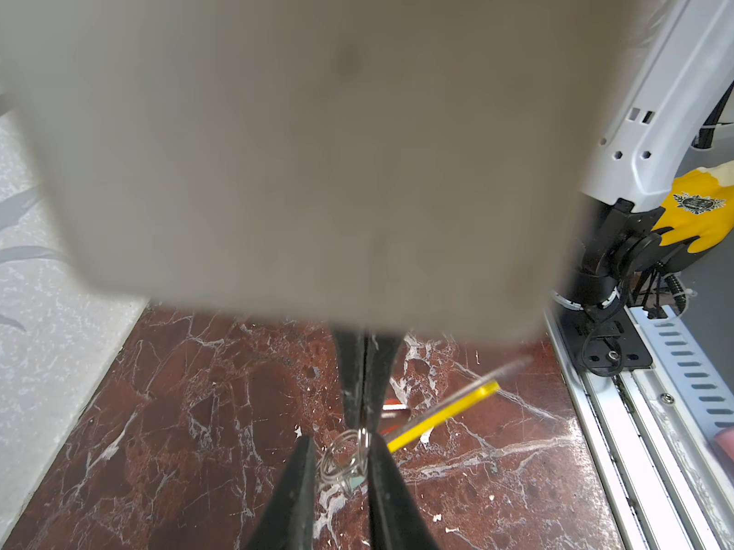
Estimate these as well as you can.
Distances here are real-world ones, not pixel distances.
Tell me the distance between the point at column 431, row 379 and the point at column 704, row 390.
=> 10.1 inches
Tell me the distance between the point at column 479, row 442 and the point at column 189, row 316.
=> 20.2 inches
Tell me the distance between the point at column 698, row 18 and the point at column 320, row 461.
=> 18.6 inches
